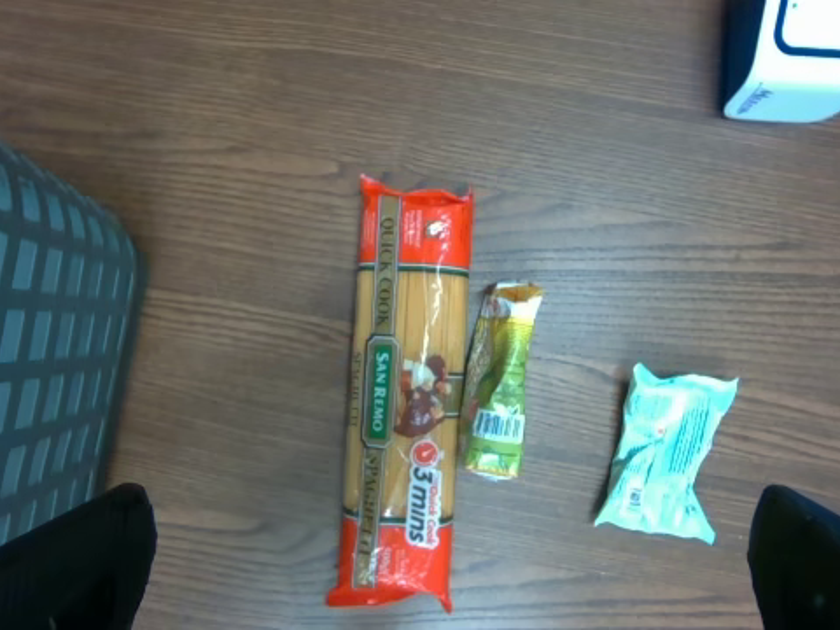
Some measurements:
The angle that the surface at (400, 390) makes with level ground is 8°.
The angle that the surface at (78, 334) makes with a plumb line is 6°.
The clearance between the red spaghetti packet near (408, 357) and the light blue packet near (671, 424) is 107 millimeters.
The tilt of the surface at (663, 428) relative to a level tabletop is 7°.
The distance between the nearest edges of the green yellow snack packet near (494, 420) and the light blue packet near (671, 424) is 74 millimeters.
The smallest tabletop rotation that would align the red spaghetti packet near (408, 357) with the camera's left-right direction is 86°.
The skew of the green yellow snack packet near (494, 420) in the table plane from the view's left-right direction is 82°.
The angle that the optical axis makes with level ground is 87°.
